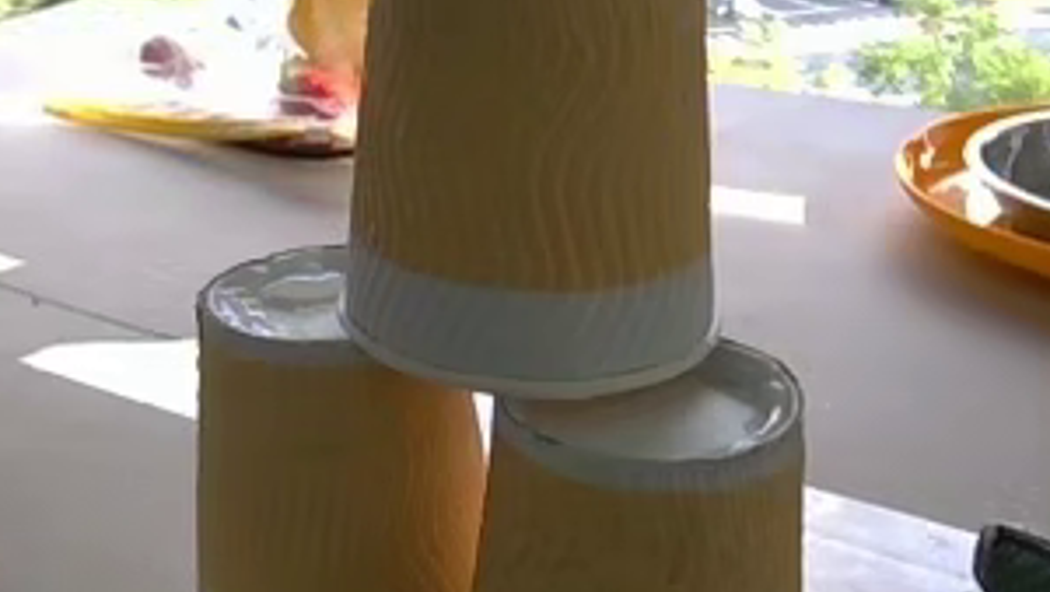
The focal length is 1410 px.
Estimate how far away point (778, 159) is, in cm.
60.5
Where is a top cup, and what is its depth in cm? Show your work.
Location: (533, 110)
Edge pixels: (362, 113), (705, 113)
Size in pixels = 705 - 362 = 343 px
Real size ≈ 5.4 cm
Depth = focal length × real size / size in pixels = 1410 × 5.4 / 343 = 22.2 cm
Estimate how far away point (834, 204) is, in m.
0.548
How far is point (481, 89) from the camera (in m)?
0.212
